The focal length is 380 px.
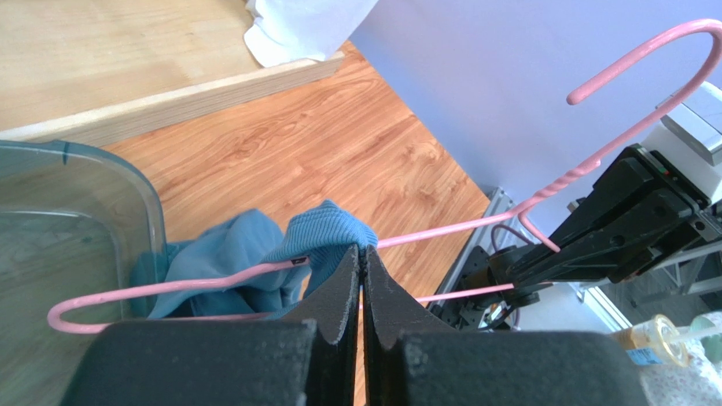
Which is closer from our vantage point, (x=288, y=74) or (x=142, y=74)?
(x=142, y=74)

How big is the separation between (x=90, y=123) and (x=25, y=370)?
242 mm

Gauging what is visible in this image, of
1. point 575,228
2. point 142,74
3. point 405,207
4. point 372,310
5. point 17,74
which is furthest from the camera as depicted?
point 405,207

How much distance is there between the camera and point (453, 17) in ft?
2.410

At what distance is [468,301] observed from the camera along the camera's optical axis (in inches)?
24.92

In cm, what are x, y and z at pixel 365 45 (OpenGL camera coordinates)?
(1.1, 35.9, -85.5)

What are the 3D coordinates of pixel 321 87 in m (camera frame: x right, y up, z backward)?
(-0.074, 0.215, -0.701)

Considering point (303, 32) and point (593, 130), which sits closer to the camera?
point (303, 32)

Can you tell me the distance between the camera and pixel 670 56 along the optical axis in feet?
1.978

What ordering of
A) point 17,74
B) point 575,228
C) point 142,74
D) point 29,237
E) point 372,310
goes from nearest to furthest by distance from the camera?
point 372,310 < point 575,228 < point 29,237 < point 17,74 < point 142,74

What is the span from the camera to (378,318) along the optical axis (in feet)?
0.257

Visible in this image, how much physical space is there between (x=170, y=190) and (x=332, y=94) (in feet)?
1.179

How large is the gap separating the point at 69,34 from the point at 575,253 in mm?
624

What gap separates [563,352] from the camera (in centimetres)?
3.2

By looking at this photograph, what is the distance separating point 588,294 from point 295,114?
2.541 ft

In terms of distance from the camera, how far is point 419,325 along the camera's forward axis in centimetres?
7.9

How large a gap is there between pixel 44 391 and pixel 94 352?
41.3 centimetres

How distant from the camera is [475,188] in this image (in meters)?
0.825

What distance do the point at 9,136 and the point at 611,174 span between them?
1.689ft

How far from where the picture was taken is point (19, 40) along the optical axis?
44.3 cm

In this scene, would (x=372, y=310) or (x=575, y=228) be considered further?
(x=575, y=228)

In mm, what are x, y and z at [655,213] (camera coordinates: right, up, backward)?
(195, -7, -245)

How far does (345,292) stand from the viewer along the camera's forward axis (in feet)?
0.310
